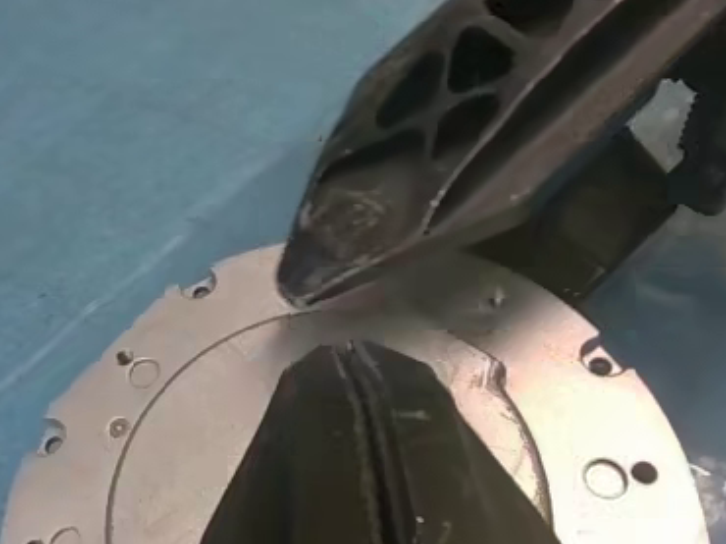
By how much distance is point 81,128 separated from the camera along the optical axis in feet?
0.72

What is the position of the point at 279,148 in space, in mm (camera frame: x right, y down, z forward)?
(-22, -32, 204)

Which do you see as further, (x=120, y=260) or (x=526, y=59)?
(x=120, y=260)

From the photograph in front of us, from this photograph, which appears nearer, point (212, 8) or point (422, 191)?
point (422, 191)

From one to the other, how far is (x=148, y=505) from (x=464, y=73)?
7.4 centimetres

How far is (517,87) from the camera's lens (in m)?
0.10

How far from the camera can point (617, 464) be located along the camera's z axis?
0.356ft

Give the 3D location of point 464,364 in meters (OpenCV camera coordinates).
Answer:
(0.014, 0.014, 0.115)

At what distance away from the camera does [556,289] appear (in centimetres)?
13.6

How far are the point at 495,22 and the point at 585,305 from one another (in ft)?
0.26

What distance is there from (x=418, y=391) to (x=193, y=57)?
0.611 feet

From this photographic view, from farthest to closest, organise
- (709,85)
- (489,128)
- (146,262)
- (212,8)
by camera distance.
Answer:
(212,8) > (146,262) > (709,85) > (489,128)

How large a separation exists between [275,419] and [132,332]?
59mm

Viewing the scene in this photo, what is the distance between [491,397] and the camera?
112 millimetres

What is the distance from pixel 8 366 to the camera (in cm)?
16.2

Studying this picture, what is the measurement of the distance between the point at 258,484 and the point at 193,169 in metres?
0.14

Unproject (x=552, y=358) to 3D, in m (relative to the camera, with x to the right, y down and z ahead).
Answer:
(0.027, 0.013, 0.116)

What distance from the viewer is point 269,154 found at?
0.665 ft

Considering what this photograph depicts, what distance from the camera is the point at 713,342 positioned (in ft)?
0.53

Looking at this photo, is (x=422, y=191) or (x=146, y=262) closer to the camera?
(x=422, y=191)

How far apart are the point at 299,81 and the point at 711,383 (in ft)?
0.43

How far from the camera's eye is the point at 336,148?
0.11 metres

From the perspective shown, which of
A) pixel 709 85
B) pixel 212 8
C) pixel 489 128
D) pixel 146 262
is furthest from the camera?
pixel 212 8
